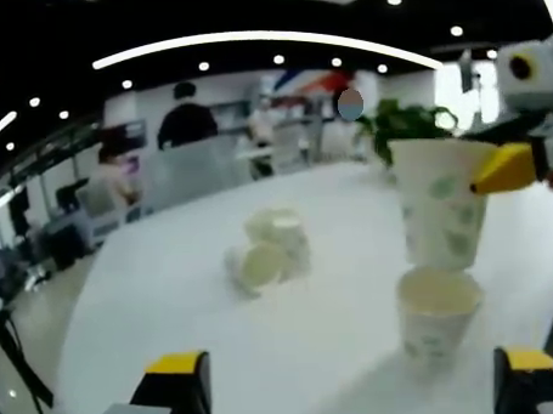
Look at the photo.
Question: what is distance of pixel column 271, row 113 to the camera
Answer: around 5.292 m

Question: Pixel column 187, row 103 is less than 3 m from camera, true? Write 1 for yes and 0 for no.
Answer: 1

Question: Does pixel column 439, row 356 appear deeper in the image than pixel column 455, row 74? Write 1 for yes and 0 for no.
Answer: 0

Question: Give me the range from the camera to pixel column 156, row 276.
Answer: around 0.490 m

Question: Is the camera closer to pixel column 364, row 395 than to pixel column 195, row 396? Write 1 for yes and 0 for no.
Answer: 0

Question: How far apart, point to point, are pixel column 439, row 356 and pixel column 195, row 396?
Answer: around 0.197 m

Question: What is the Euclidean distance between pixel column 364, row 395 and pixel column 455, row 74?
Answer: around 6.429 m

